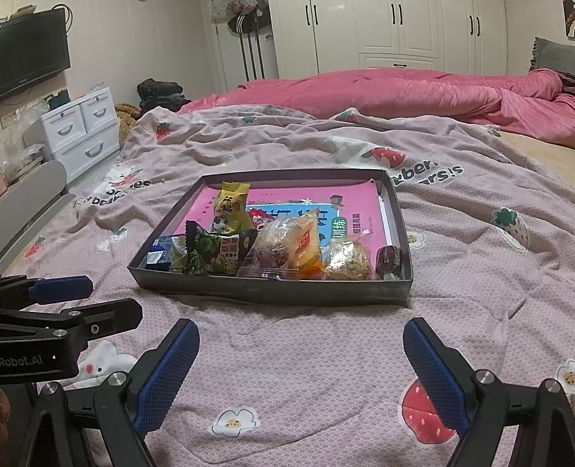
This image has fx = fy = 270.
Along the viewing direction, how far away is the quilt at (527, 290)? Report lengths in meters. Roughly is fine. Tell me briefly. It's roughly 0.19 m from the lens.
Find the depth of the rumpled pink duvet at (417, 95). Report lengths in meters. Roughly is fine. Tell me briefly. 0.69 m or so.
Does the camera see the dark green bag at (213, 254) from a shorter distance than point (425, 368)? no
From the rumpled pink duvet at (417, 95), how far is the dark green bag at (213, 254)? Report lengths in meters. Roughly is fine. Tell me briefly. Straight line: 0.78 m.
In this picture, how far from the camera is the shallow dark box at (271, 290)? Report lengths in meters. Roughly is fine. Tell me briefly. Somewhere near 0.24 m.
Can you estimate how far the yellow-green bag at (231, 212) is from the quilt at (527, 290)? Report lengths in meters. Roughly is fine. Tell me briefly. I get 0.33 m.
